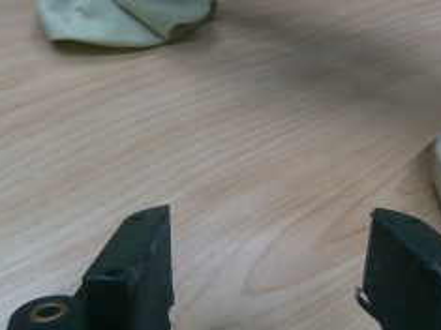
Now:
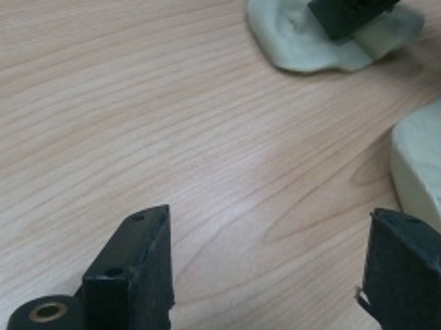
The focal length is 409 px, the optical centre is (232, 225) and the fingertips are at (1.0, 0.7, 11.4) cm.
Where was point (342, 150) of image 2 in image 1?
[389, 162]
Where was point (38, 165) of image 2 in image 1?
[120, 170]
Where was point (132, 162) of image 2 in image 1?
[203, 168]
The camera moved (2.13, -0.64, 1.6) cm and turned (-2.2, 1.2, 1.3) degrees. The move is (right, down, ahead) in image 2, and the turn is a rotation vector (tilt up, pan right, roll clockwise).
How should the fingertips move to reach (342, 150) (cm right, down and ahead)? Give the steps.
Match in image 1: (389, 162)
Lens distortion: small
Without the rotation = (389, 162) rotated by (2.2, -1.2, -1.3) degrees = (379, 143)
Parallax in x = 379 − 342 = 37 px
Pixels from centre = 379 − 232 = 147 px
Depth = (focal length × move right − pixels from centre × move ahead) ÷ parallax = (409 × 2.13 − 147 × 1.6) ÷ 37 = (871.17 − 235.2) ÷ 37 = 635.97 ÷ 37 = 17.2 cm
Right of the camera = (x − centre x) × depth ÷ focal length = (342 − 232) × 17.2 ÷ 409 = 4.6 cm
Down from the camera = (y − centre y) × depth ÷ focal length = (150 − 225) × 17.2 ÷ 409 = -3.2 cm
Offset = (right, down, depth) − fingertips = (4.6, -3.2, 17.2) − (1.0, 0.7, 11.4) = (3.6, -3.9, 5.8) cm
Between the fingers? no
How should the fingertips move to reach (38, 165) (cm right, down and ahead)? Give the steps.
Match in image 1: (120, 170)
Lens distortion: small
Without the rotation = (120, 170) rotated by (2.2, -1.2, -1.3) degrees = (109, 156)
Parallax in x = 109 − 38 = 71 px
Pixels from centre = 109 − 232 = -123 px
Depth = (focal length × move right − pixels from centre × move ahead) ÷ parallax = (409 × 2.13 − (-123) × 1.6) ÷ 71 = (871.17 − (-196.8)) ÷ 71 = 1067.97 ÷ 71 = 15.0 cm
Right of the camera = (x − centre x) × depth ÷ focal length = (38 − 232) × 15.0 ÷ 409 = -7.1 cm
Down from the camera = (y − centre y) × depth ÷ focal length = (165 − 225) × 15.0 ÷ 409 = -2.2 cm
Offset = (right, down, depth) − fingertips = (-7.1, -2.2, 15.0) − (1.0, 0.7, 11.4) = (-8.1, -2.9, 3.6) cm
Between the fingers? no
